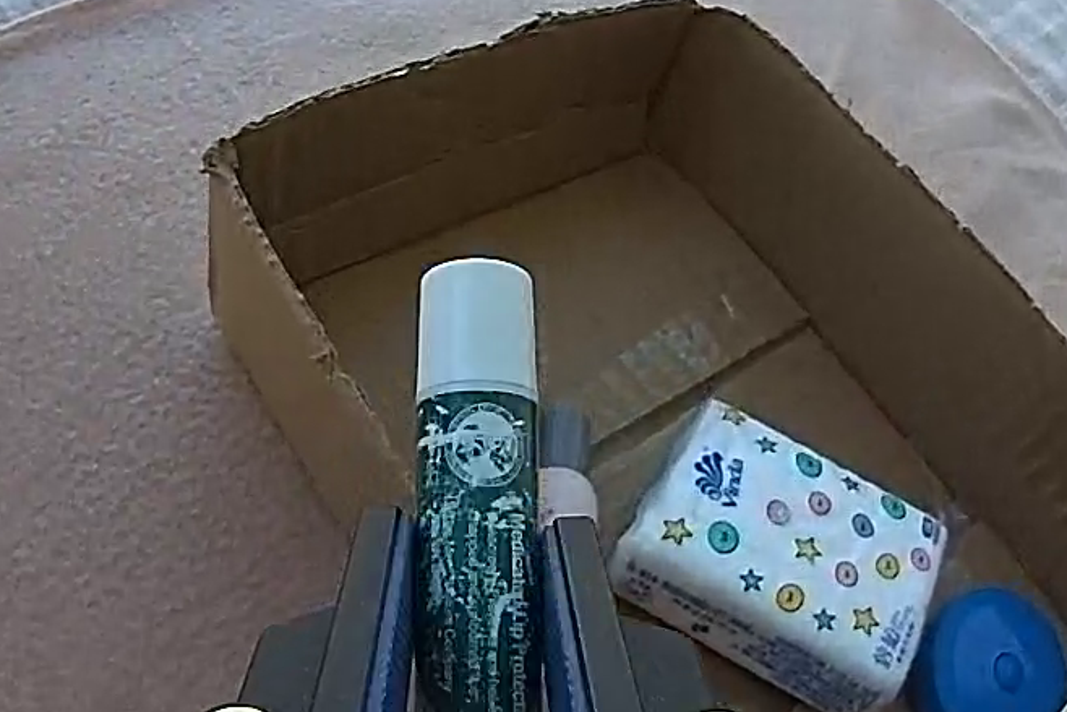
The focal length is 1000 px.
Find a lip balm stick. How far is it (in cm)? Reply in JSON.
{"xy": [474, 534], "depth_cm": 11.5}
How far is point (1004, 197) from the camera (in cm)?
37.2
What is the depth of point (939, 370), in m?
0.268
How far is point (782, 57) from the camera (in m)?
0.281
